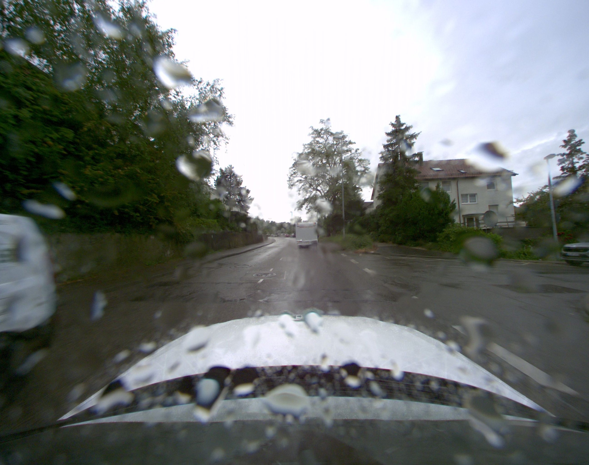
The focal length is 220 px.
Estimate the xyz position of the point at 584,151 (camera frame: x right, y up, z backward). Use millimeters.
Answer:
(18016, 4970, -13882)

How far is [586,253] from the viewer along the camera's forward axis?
9854 mm

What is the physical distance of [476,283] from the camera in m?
6.56

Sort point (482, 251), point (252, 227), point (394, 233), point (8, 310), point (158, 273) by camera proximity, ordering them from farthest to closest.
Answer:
point (252, 227) > point (394, 233) > point (482, 251) > point (158, 273) > point (8, 310)

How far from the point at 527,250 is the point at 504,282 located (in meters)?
9.72

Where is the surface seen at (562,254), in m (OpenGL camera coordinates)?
(13.02, -1.15, -10.87)

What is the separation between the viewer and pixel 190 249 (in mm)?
14130

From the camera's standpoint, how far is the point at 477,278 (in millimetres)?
7222

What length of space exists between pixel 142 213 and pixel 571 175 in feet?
82.1

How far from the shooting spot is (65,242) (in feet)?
8.48

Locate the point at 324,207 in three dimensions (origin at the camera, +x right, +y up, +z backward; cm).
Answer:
(378, 344, -3276)

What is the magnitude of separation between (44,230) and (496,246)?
18524 millimetres

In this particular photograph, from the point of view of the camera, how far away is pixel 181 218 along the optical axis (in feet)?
43.1

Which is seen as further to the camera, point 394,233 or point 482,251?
point 394,233

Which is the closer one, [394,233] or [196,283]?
[196,283]

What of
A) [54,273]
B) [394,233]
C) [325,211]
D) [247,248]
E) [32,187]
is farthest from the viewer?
[325,211]

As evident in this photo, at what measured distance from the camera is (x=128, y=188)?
902 cm

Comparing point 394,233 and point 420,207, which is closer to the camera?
point 420,207

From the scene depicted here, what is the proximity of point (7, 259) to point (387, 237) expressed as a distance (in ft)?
76.3

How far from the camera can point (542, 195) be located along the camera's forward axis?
14.8 metres

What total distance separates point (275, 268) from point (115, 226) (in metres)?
6.90

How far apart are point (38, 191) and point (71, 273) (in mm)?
6770

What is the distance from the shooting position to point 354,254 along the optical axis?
14468mm
